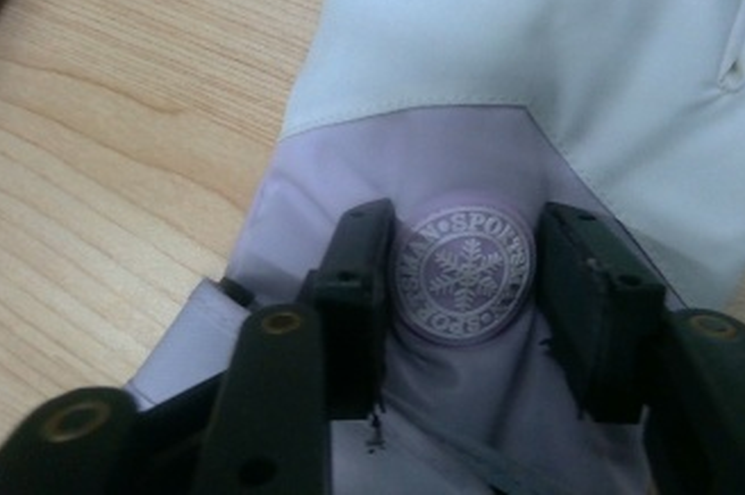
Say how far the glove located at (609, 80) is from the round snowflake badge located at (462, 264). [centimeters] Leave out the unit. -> 5.1
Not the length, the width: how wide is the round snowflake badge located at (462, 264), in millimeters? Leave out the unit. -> 26
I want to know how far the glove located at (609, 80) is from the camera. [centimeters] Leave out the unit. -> 10.2
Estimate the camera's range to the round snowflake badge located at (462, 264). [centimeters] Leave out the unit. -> 9.0
